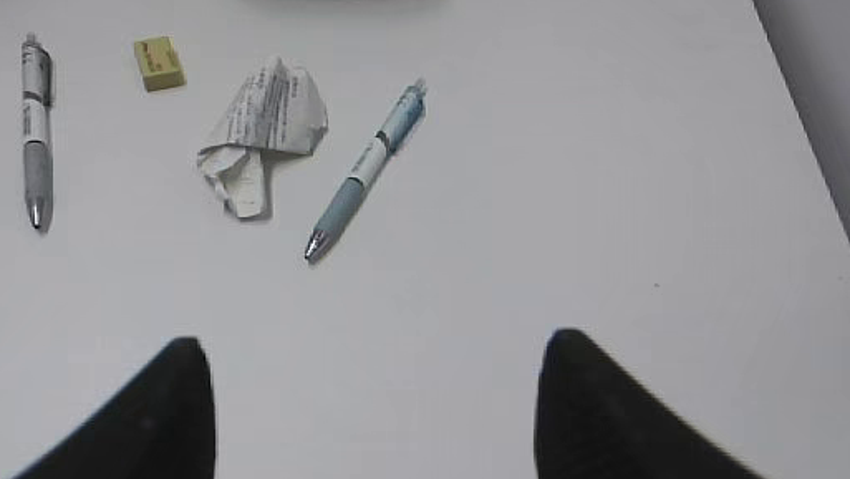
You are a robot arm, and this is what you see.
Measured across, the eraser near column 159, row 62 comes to 2.2 cm.
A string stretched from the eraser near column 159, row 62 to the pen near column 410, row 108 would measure 14.7 cm.
